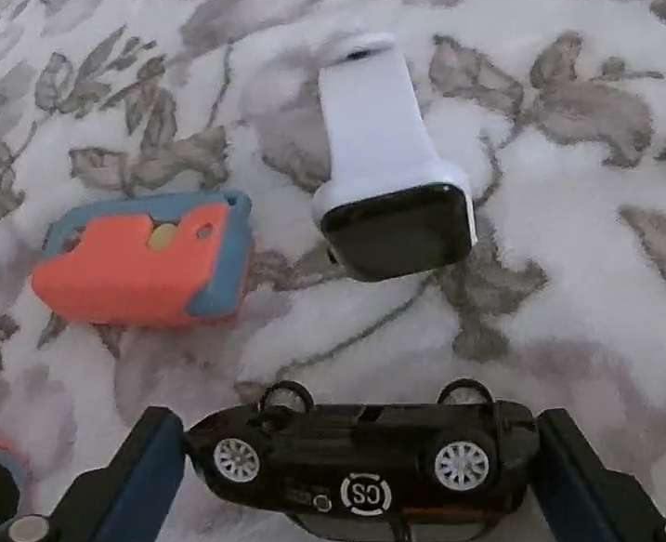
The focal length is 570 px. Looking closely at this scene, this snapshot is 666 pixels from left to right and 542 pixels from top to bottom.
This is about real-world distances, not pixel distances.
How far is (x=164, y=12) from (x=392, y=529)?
0.794 feet

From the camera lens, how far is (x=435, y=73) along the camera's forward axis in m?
0.175

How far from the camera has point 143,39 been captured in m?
0.239

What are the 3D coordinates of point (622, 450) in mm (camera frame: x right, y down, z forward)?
(65, 41, 113)

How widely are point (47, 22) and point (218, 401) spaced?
269 mm

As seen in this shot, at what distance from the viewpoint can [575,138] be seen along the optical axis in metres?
0.148

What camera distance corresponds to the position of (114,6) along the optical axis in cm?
26.6

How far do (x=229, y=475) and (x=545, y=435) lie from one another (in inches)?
2.33

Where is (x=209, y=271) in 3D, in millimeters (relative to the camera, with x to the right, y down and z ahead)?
(-32, 0, 146)

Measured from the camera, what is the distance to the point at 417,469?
0.302 ft

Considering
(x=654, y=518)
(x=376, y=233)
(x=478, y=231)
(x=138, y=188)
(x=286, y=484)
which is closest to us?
(x=654, y=518)

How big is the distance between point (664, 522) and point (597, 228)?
8.7 cm

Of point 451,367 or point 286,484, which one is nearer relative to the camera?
point 286,484

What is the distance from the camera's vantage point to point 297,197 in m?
0.170

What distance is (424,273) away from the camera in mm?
148

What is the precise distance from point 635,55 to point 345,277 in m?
0.118

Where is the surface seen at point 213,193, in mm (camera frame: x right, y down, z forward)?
(-35, -22, 162)

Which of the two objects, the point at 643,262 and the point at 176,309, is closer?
the point at 643,262

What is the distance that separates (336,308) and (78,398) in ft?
0.287

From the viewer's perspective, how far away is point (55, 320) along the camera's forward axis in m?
0.180

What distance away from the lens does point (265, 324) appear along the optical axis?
6.13 inches

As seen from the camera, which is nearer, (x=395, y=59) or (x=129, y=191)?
(x=395, y=59)

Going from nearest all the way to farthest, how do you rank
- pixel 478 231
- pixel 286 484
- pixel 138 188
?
1. pixel 286 484
2. pixel 478 231
3. pixel 138 188
